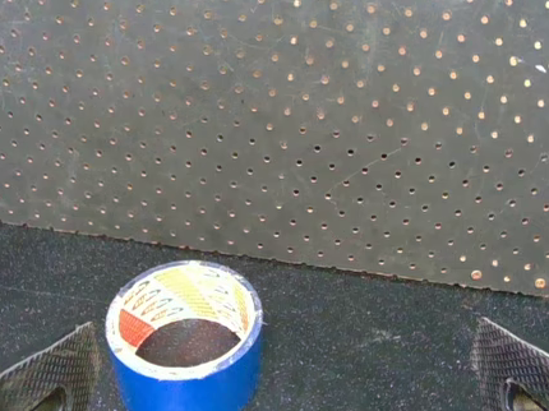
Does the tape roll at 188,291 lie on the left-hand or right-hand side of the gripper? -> Left.
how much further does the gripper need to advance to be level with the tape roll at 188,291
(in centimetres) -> About 15.2 centimetres.
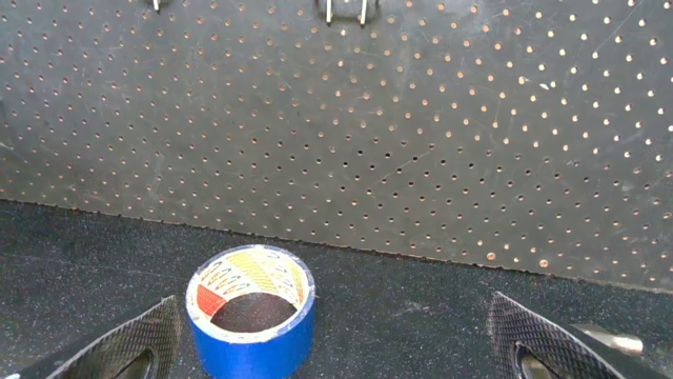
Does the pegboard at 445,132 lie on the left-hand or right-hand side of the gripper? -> Right.
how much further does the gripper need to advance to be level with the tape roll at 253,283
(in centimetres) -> About 15.4 centimetres.
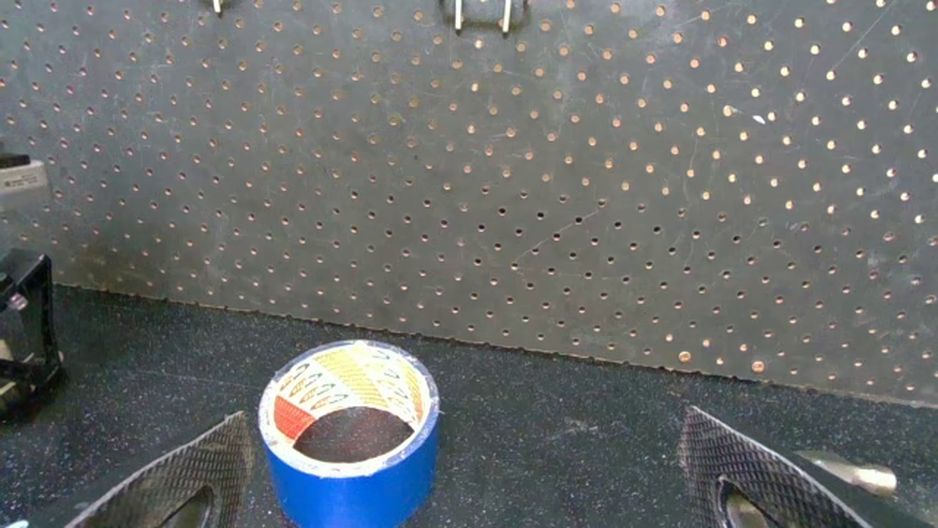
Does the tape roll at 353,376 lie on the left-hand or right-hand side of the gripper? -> Left.
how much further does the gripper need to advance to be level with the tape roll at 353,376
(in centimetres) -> About 15.2 centimetres.
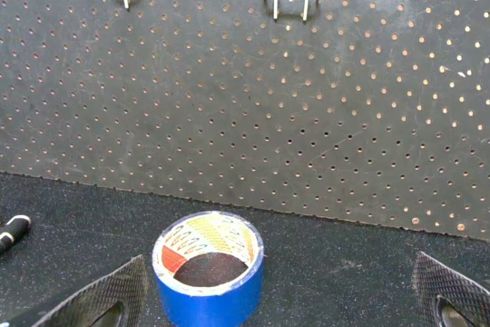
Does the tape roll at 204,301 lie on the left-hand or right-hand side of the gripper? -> Left.
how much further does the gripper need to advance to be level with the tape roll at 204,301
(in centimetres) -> About 7.2 centimetres.
